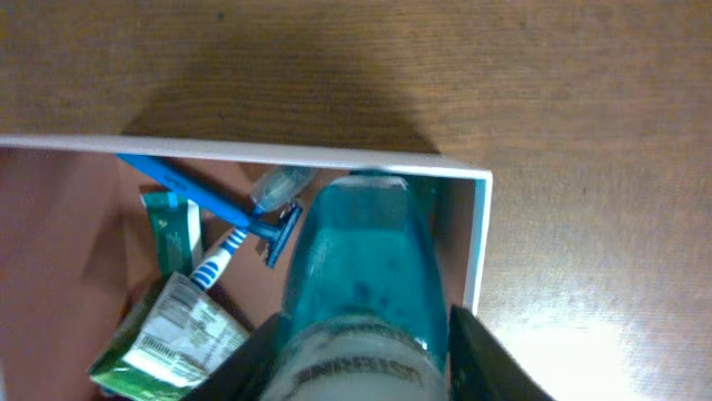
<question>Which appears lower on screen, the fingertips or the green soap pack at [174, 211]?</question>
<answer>the fingertips</answer>
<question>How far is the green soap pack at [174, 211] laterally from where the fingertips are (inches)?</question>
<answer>4 left</answer>
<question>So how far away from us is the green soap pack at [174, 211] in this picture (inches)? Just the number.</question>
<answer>8</answer>
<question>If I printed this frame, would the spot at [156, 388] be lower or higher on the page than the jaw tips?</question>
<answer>lower</answer>
